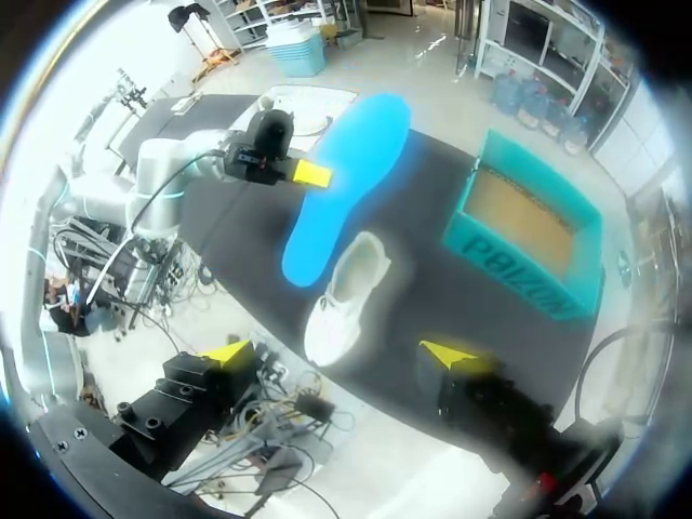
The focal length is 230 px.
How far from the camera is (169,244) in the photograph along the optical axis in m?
1.57

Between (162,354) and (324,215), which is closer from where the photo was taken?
(324,215)

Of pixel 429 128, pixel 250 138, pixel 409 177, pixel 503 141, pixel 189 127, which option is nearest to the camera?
pixel 250 138

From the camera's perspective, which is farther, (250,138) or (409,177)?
(409,177)

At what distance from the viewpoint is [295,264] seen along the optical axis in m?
0.29

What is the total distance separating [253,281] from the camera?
56.1 centimetres

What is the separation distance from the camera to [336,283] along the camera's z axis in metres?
0.42

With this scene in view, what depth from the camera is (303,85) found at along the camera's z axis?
621 mm

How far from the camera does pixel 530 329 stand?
0.39 m

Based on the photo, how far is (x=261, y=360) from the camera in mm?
1113

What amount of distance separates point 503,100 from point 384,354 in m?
2.38

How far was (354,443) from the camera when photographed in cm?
95.5

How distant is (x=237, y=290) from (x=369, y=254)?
0.36 metres

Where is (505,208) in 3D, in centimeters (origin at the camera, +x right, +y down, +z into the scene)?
(44.1, -14.3, 47.5)

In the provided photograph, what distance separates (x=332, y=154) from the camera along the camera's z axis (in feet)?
0.77

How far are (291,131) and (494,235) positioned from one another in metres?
0.37

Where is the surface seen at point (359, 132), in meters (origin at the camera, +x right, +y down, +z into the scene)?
(0.022, -0.138, 0.215)

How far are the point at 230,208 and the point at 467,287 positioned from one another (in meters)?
0.69

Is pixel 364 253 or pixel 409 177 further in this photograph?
pixel 409 177

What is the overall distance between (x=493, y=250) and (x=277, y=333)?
507mm

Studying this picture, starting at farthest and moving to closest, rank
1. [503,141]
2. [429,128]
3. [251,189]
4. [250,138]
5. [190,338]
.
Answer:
[429,128] → [190,338] → [251,189] → [503,141] → [250,138]

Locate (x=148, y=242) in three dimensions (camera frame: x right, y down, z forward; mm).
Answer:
(-1789, -182, 1590)

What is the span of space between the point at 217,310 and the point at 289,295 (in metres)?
1.17
